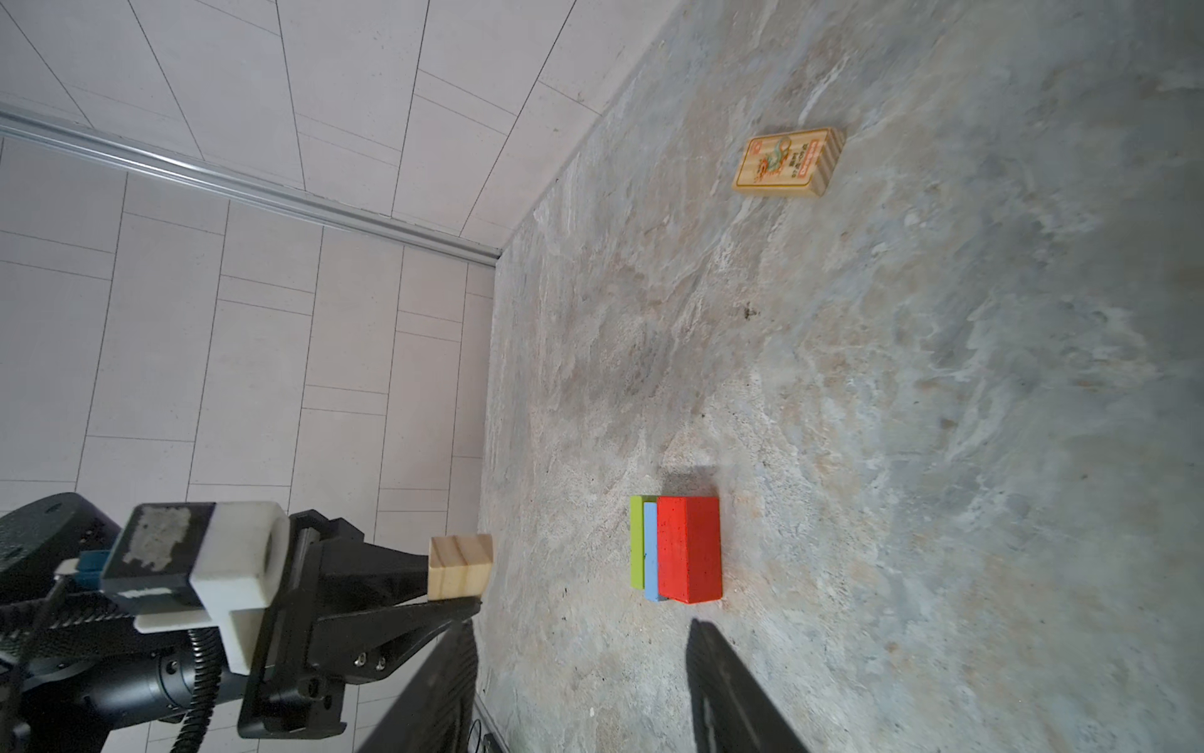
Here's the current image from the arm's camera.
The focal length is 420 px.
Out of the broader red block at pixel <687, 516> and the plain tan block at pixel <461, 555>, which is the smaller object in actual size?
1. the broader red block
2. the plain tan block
2. the plain tan block
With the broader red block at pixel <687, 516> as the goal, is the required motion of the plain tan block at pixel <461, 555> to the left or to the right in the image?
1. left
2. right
2. right
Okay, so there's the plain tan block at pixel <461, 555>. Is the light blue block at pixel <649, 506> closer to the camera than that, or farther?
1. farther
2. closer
1. farther
